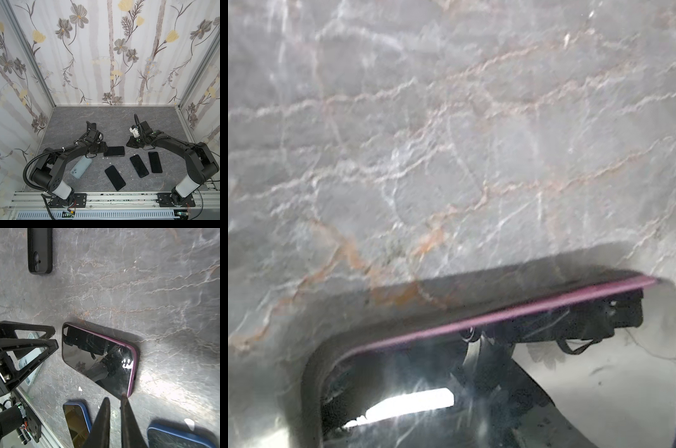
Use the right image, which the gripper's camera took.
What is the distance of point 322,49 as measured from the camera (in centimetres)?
11.0

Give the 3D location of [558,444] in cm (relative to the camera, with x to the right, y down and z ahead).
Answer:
(3.4, 7.1, 15.9)

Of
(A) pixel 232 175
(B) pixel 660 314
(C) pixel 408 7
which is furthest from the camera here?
(B) pixel 660 314

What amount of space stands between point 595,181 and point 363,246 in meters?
0.102

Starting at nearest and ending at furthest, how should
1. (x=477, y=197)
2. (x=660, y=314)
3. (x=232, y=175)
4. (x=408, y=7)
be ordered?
(x=232, y=175) → (x=408, y=7) → (x=477, y=197) → (x=660, y=314)

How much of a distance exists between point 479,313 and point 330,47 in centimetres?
8.4

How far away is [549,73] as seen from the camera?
163 mm

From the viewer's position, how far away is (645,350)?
18.2 cm

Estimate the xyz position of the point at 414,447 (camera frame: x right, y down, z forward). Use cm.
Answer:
(-1.2, 6.1, 12.3)

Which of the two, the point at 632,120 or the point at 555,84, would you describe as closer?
the point at 555,84

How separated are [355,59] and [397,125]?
0.069 ft

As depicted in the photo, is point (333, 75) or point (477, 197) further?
point (477, 197)

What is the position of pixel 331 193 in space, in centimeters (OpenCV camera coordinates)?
(-3.4, -0.8, 11.4)

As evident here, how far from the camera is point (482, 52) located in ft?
0.473

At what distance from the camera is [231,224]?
9.7 cm

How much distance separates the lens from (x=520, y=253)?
0.161m

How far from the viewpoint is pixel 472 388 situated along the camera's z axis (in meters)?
0.133

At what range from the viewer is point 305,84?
10.8 cm

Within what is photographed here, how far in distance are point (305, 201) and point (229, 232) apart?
2.1 cm

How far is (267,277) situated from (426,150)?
0.060 metres

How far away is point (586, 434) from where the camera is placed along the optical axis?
16.7cm

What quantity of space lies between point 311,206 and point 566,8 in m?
0.116

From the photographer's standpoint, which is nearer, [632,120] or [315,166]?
[315,166]
